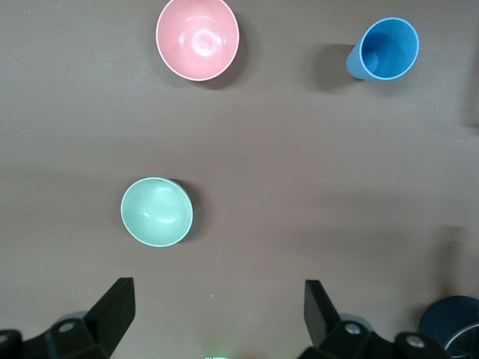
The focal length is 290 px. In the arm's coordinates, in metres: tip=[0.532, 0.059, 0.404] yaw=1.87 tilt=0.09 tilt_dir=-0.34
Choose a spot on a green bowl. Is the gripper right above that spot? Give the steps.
Green bowl: pixel (157, 209)
Where the gripper would land: (245, 171)
Gap right in the picture ≈ -0.177 m
Gap up in the picture ≈ -0.074 m
Picture right, in the arm's axes = (cos(yaw), sin(yaw)) = (cos(1.87), sin(1.87)) = (-0.295, 0.956)
Picture up, in the arm's axes = (-sin(yaw), cos(yaw)) = (-0.956, -0.295)
Move = gap right × picture right + gap up × picture up = -0.177 × (-0.295, 0.956) + (-0.074) × (-0.956, -0.295) = (0.123, -0.147) m
Goal = tip + move = (0.532, 0.059) + (0.123, -0.147) = (0.655, -0.088) m
Distance to move = √(0.123² + (-0.147)²) = 0.192 m
Lined up (within 0.02 m)? 0.192 ≥ 0.02, so no
